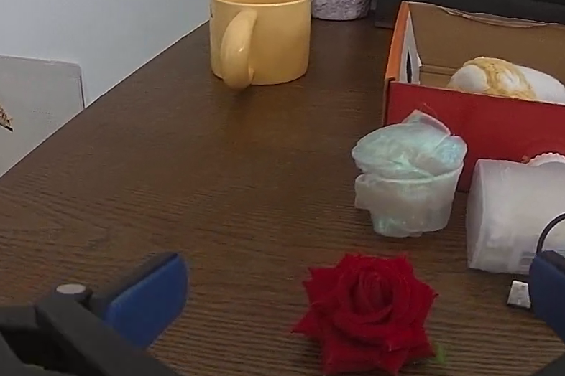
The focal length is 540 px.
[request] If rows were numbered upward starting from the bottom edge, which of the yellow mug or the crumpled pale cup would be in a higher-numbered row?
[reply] the yellow mug
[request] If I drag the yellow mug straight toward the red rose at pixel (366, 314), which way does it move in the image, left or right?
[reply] right
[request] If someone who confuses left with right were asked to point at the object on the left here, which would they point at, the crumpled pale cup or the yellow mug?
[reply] the crumpled pale cup
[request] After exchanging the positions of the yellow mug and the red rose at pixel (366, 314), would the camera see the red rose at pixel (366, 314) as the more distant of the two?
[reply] yes
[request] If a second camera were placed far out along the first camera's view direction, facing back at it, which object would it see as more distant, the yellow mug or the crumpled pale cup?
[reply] the crumpled pale cup
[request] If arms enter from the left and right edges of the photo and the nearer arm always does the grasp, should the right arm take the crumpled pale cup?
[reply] yes
